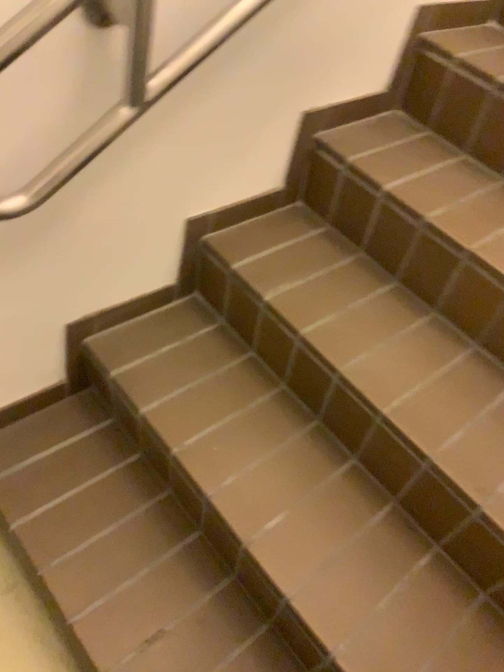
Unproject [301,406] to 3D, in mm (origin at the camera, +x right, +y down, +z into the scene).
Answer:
(106, 162, 1177)

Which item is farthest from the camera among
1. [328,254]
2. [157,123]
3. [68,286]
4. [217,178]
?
[328,254]

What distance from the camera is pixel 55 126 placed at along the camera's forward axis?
0.81 m

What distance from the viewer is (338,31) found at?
3.43 feet

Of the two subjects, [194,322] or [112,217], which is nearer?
[112,217]

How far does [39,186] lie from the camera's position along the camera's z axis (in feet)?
2.67

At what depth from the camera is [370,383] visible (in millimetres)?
1024

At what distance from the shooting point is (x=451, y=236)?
3.60 feet

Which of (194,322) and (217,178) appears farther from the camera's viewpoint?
(194,322)

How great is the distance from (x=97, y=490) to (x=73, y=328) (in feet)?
1.10

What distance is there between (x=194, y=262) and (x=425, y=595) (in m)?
0.78

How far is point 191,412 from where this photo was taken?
3.66 feet

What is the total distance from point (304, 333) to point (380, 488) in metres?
0.33

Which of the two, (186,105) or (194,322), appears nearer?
(186,105)

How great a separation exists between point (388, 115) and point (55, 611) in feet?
4.14

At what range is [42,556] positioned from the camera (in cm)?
106

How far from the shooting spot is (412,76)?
51.3 inches

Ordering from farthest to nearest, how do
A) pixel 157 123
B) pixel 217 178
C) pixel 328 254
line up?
pixel 328 254 → pixel 217 178 → pixel 157 123

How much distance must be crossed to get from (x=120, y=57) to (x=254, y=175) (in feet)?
1.44

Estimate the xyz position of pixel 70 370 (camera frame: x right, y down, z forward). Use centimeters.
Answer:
(-39, 9, 122)

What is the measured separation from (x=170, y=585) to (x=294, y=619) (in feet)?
0.86

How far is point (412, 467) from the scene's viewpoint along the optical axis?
0.99 meters

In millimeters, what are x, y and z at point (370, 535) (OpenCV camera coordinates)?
(215, 373, 1020)
